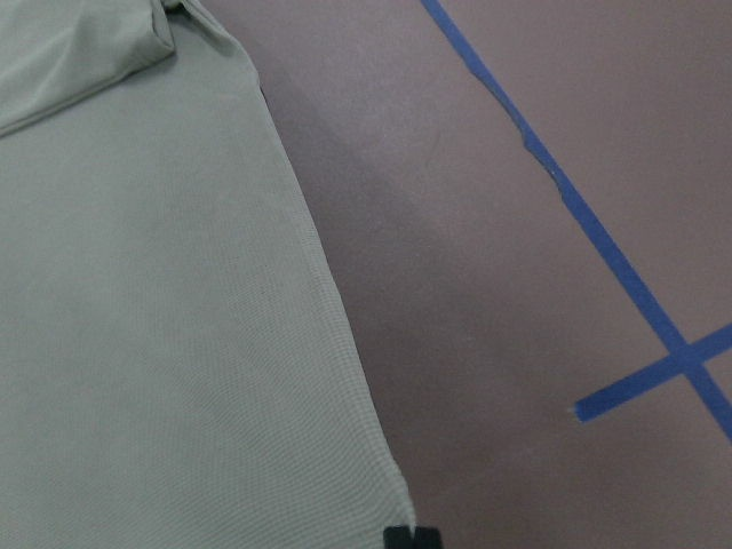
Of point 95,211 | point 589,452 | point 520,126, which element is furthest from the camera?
point 95,211

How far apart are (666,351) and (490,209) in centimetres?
11.5

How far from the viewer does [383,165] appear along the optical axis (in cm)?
32.4

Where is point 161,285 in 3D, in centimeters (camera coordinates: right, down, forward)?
(-12.5, 0.8, 32.1)

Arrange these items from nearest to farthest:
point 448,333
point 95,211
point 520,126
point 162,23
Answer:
1. point 448,333
2. point 520,126
3. point 95,211
4. point 162,23

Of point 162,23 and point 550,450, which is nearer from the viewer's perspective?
point 550,450

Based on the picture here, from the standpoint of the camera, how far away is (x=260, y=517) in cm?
23.9

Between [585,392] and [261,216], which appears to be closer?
[585,392]

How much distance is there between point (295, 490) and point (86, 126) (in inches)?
11.75

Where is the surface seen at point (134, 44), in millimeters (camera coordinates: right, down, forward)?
(-165, -162, 374)

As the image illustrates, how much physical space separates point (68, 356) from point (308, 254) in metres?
0.16

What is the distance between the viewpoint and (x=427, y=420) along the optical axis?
0.879ft

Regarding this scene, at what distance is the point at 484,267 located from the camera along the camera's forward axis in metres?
0.29

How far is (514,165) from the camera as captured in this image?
0.31 meters

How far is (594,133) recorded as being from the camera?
30.6 cm

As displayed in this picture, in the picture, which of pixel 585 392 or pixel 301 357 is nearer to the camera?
pixel 585 392

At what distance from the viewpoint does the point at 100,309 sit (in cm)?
32.3

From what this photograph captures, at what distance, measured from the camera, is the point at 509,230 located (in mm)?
295

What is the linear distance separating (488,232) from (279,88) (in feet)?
0.58

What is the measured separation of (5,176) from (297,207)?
223mm

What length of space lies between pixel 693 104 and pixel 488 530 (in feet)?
0.84

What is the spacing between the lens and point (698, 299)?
0.867 feet

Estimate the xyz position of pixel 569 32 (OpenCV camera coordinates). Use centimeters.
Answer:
(12.7, -15.1, 33.3)
